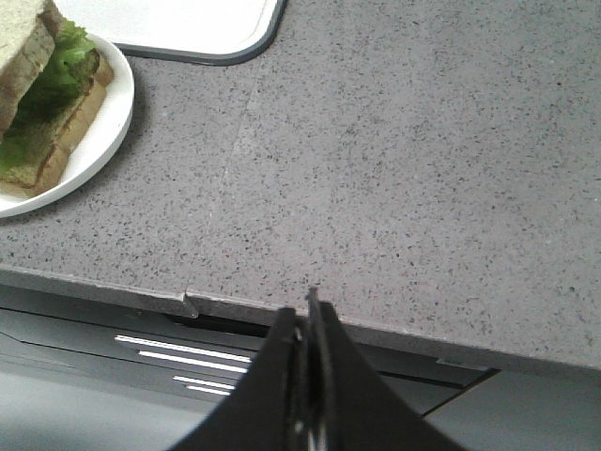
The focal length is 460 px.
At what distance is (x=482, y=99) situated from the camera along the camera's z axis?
0.355m

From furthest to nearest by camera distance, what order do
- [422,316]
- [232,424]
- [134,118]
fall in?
[134,118], [422,316], [232,424]

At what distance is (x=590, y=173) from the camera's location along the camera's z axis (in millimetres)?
318

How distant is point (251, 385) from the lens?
0.258ft

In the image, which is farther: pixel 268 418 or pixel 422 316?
pixel 422 316

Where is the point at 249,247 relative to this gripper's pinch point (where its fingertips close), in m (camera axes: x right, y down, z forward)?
(-0.034, -0.010, 0.185)

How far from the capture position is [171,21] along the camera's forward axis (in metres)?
0.405

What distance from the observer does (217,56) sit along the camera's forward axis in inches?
14.92

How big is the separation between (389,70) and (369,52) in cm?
2.6

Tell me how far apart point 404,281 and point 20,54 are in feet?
0.902

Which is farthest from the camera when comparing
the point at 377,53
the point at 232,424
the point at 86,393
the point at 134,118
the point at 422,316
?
the point at 86,393

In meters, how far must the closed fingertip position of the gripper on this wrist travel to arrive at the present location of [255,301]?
0.170

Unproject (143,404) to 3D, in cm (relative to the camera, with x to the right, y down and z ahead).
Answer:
(-36.8, 45.2, 111.1)

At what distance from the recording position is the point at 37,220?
0.317m

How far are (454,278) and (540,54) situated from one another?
21.6cm

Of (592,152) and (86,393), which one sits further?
(86,393)

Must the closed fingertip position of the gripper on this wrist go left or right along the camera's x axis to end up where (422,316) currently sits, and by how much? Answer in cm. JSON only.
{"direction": "right", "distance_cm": 7.1}

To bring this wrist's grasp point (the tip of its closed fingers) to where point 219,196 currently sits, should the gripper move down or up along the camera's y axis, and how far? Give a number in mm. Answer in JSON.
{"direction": "up", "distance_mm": 44}

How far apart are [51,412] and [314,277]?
1.113 meters

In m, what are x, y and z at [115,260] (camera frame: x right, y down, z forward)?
(-0.117, 0.030, 0.300)

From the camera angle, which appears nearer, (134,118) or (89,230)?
(89,230)

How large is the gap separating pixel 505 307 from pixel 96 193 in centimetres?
27.7

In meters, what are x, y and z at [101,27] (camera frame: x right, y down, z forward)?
(-0.170, -0.162, 0.405)

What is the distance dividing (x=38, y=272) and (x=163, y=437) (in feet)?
3.019

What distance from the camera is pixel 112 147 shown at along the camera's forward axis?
326 millimetres

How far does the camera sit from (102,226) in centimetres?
31.3

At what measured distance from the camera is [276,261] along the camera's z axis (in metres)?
0.295
